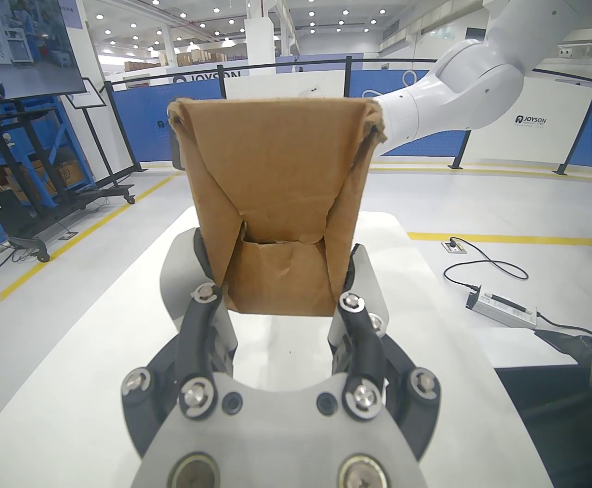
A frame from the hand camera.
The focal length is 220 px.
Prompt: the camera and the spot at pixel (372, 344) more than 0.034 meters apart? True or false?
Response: true

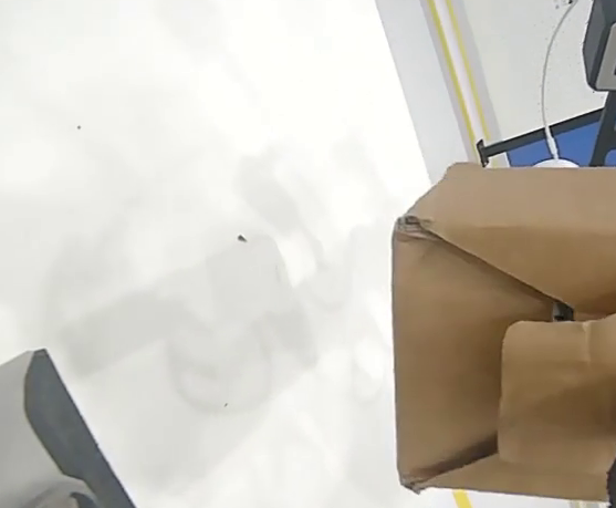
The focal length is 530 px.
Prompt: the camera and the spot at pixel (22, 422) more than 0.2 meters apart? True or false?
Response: false

